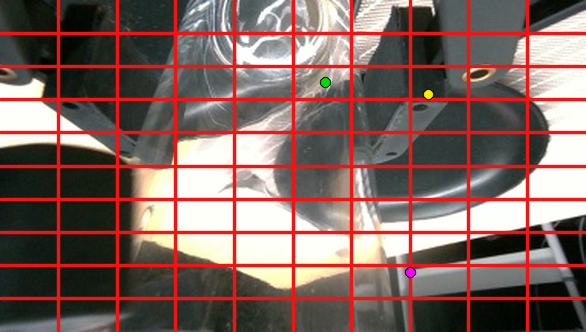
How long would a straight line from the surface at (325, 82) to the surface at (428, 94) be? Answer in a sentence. They're about 2.2cm apart.
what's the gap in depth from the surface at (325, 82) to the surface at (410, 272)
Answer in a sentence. The surface at (410, 272) is 179.1cm farther back.
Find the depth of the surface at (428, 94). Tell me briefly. Maybe 6.8cm.
